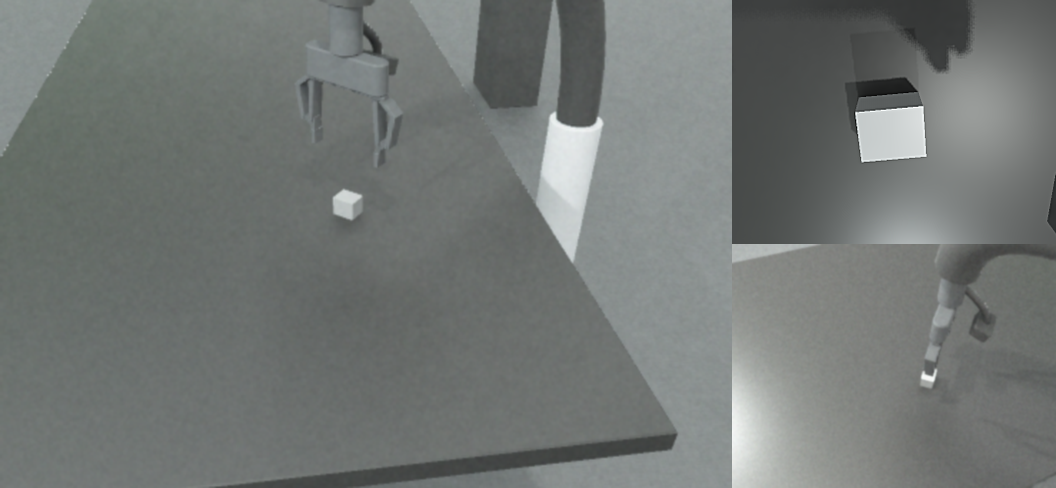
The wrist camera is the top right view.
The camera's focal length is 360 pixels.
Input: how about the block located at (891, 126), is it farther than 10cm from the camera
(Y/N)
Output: Y.
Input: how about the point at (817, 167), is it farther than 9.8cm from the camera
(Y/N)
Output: Y.
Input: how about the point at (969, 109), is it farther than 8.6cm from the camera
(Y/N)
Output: Y.
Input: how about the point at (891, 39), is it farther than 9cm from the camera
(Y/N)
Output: Y.
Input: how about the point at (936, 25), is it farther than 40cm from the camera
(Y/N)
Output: N.
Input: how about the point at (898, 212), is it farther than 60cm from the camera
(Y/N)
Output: N.
